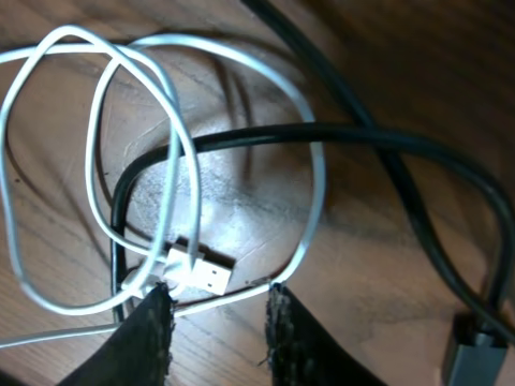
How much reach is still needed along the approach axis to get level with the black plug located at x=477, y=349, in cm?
Around 1.2 cm
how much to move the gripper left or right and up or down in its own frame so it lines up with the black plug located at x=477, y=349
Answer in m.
0.089 m right, then 0.025 m down
